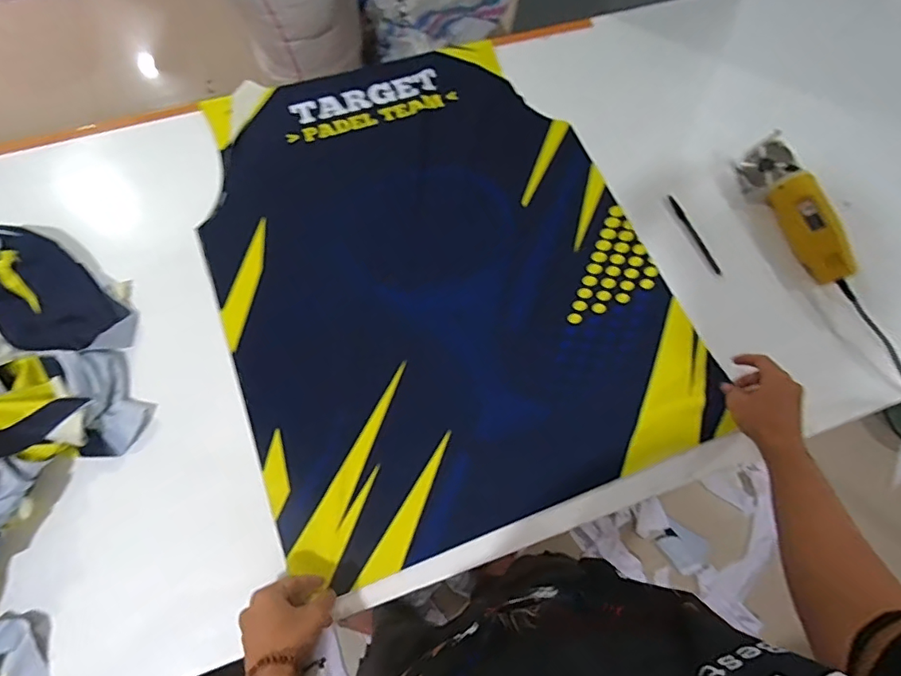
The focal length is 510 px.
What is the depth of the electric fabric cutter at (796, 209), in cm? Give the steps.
Edges: (751, 147), (851, 276)
Physical size parallel to the image plane ≈ 24.6 cm
Size in the image = √((851 - 751)² + (276 - 147)²) = 163 px
Depth = focal length · physical size / size in the image = 510 · 24.6 / 163 = 77.0 cm
